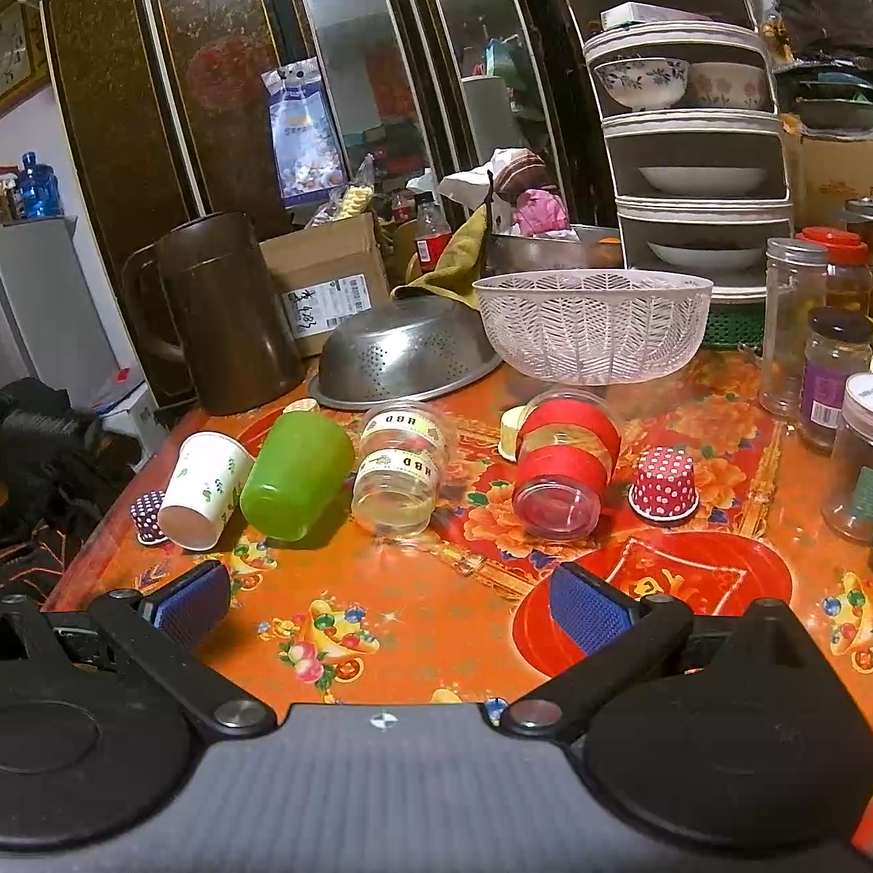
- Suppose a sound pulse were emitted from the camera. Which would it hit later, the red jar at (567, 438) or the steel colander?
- the steel colander
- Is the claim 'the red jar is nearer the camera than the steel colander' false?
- no
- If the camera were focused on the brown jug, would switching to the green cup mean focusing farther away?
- no
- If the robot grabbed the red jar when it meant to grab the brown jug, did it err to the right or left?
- right
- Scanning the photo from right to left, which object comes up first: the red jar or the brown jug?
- the red jar
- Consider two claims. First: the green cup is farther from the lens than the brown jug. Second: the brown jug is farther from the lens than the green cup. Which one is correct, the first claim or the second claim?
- the second claim
